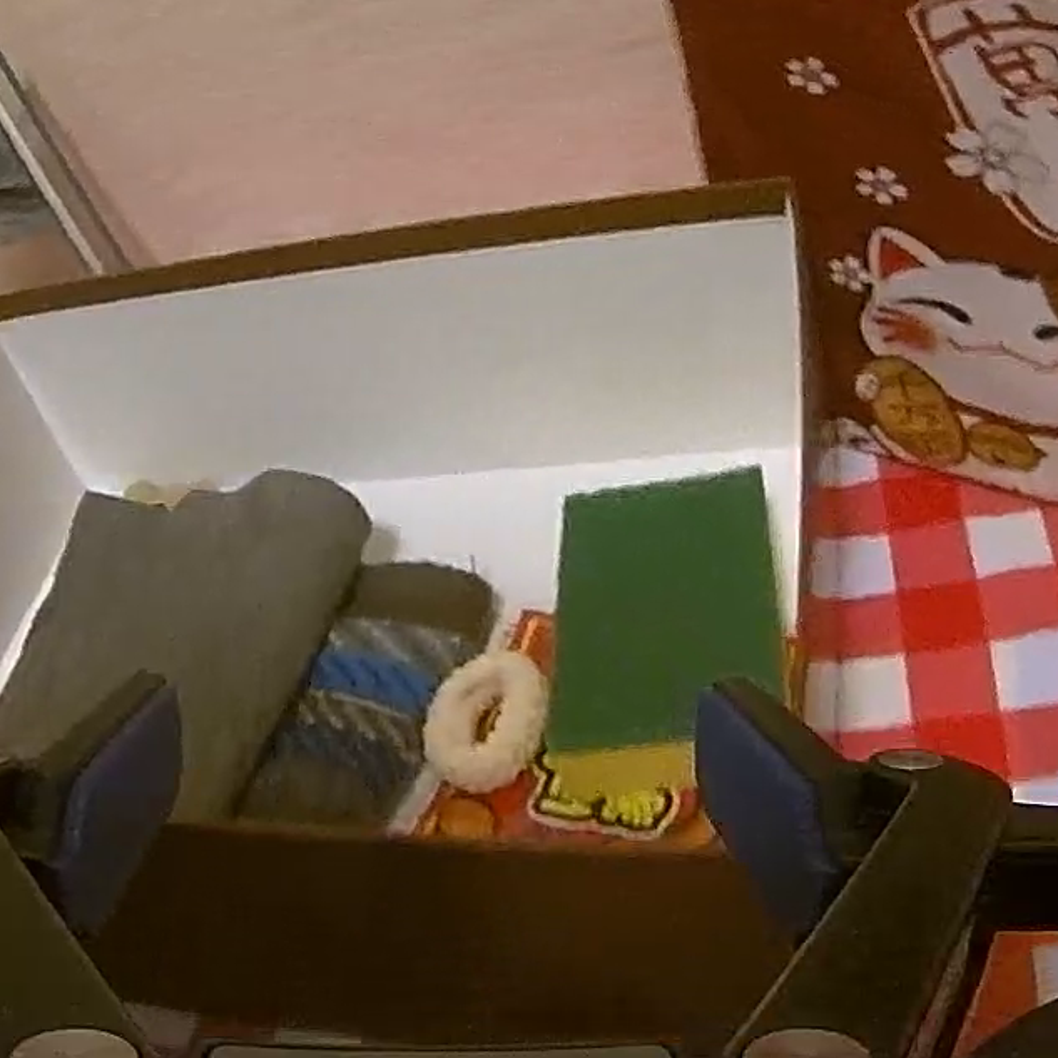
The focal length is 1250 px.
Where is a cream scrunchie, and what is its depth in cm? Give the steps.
Location: (483, 726)
Opposite edges: (450, 785), (524, 655)
Size in the image = √((524 - 450)² + (785 - 655)²) = 150 px
Physical size ≈ 4.9 cm
Depth = focal length × physical size / size in the image = 1250 × 4.9 / 150 = 40.8 cm
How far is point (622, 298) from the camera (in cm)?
43.7
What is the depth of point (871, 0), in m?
0.33
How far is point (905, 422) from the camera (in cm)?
42.4
